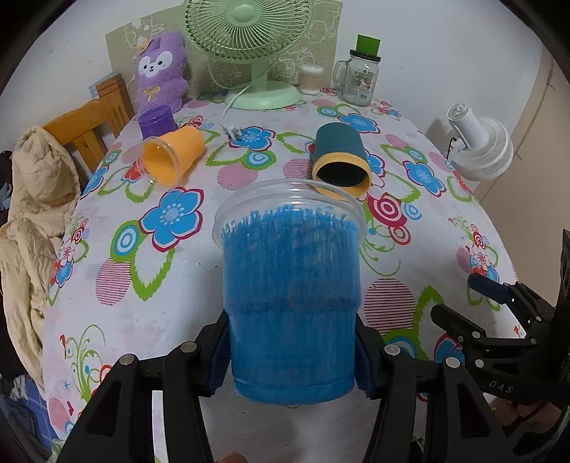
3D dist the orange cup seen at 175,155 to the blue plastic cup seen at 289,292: 22.0 cm.
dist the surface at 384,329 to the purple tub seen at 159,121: 36.8 cm.
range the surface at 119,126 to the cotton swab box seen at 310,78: 51.5 cm.
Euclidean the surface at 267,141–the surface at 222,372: 31.4 cm.
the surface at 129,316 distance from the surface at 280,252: 18.4 cm.
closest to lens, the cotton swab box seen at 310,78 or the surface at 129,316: The surface at 129,316.
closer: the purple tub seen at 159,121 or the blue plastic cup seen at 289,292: The blue plastic cup.
